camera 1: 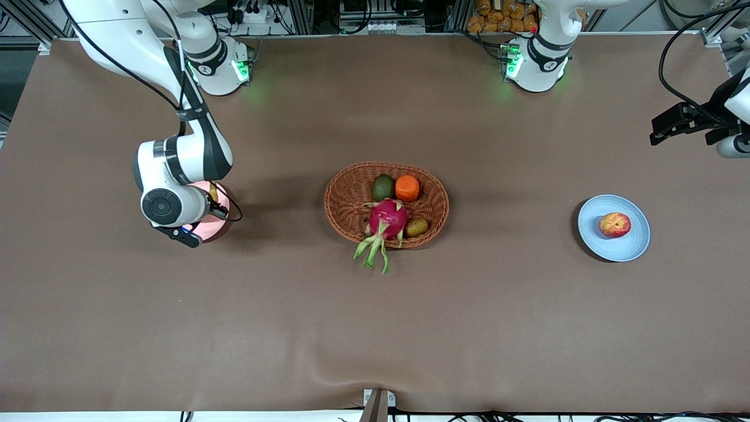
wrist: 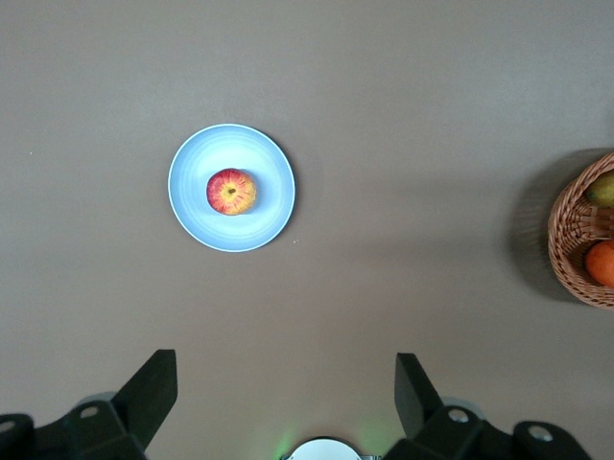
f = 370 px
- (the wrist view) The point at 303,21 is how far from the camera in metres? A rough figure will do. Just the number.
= 0.54
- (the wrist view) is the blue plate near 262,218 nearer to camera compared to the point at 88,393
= Yes
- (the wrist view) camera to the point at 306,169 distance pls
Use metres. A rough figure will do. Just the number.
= 0.59
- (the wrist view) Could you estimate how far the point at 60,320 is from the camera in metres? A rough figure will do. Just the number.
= 0.67
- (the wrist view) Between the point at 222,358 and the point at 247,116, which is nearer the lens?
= point at 247,116
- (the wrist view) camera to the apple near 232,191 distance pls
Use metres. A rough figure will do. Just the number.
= 0.53
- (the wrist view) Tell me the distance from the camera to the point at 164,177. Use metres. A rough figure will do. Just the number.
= 0.60
